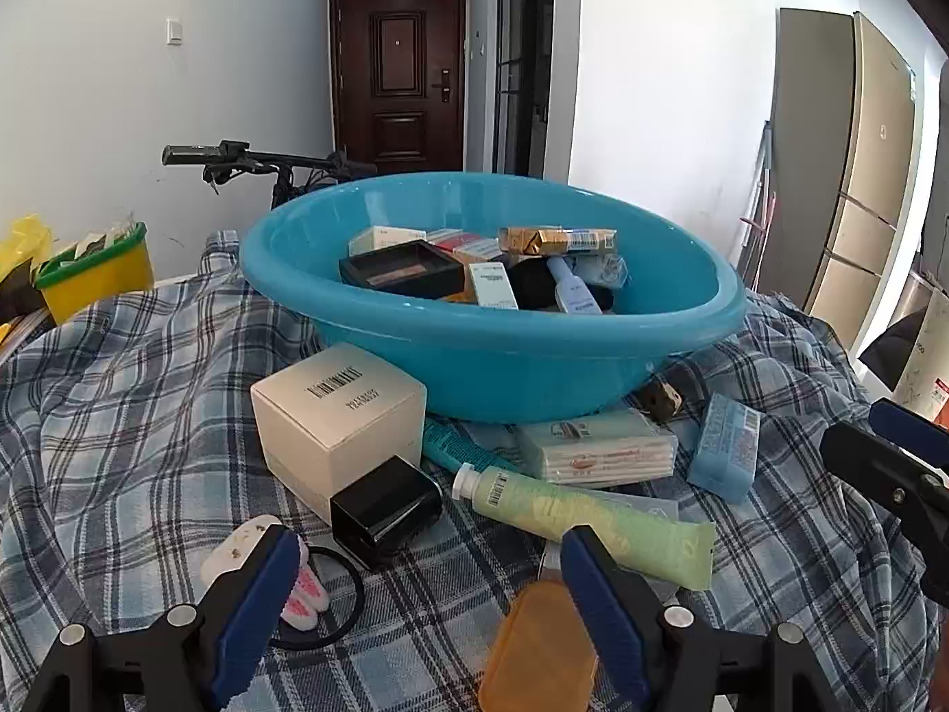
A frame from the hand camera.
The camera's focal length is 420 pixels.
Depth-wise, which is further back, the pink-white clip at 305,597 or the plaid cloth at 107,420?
plaid cloth
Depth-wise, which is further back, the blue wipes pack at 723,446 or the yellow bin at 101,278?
yellow bin
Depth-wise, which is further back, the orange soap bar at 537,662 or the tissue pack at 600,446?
tissue pack
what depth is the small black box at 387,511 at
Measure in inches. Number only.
6.6
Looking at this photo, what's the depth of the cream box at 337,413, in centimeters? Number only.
16.9
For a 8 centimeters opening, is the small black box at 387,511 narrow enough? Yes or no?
Yes.
